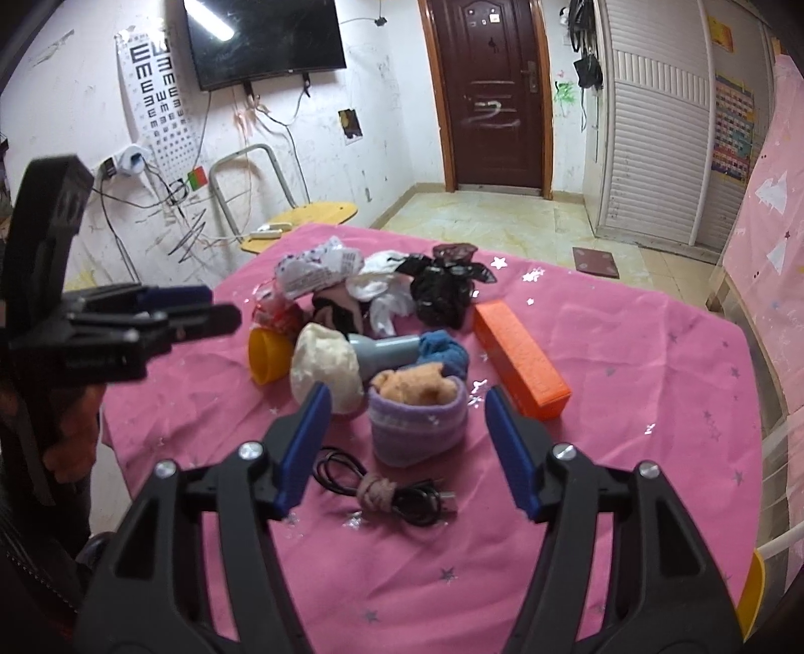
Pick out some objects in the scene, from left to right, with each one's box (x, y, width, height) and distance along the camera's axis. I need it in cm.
1. yellow cup: [248, 328, 46, 57]; 20.2 cm
2. white plastic bag: [275, 237, 89, 62]; 20.1 cm
3. black coiled cable: [313, 446, 130, 81]; 13.2 cm
4. white plastic bag: [346, 251, 69, 87]; 24.0 cm
5. purple fabric basket: [368, 377, 100, 91]; 14.4 cm
6. brown plush toy: [371, 363, 87, 43]; 14.7 cm
7. black plastic bag: [396, 243, 101, 87]; 22.7 cm
8. blue cloth: [416, 330, 53, 51]; 18.5 cm
9. orange box: [473, 301, 98, 120]; 15.6 cm

